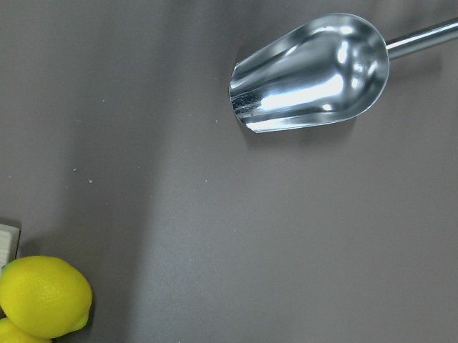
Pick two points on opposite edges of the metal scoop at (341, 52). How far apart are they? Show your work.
Actual size ≈ 9.5 cm
Opposite edges: (329, 15), (361, 113)
Apparent size = √((361 - 329)² + (113 - 15)²) = 103 px
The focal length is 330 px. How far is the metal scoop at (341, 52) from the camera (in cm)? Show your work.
Depth = focal length × actual size / apparent size = 330 × 9.5 / 103 = 30.4 cm
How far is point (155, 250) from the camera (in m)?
0.349
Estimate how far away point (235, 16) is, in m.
0.333
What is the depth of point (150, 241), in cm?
34.8
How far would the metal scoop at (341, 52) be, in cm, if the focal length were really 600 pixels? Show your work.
Depth = focal length × actual size / apparent size = 600 × 9.5 / 103 = 55.3 cm
